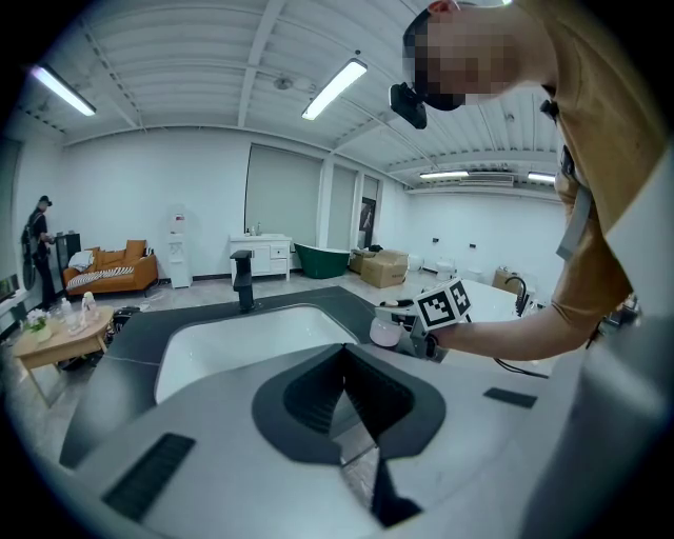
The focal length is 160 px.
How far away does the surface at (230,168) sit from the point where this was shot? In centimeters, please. 220.2 cm
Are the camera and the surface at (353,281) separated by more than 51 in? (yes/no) yes
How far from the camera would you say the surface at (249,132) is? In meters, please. 2.152 m
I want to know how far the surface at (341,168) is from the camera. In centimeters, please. 349.8 cm
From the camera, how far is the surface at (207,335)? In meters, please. 0.343 m
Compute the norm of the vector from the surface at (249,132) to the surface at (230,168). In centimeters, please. 80.1 cm
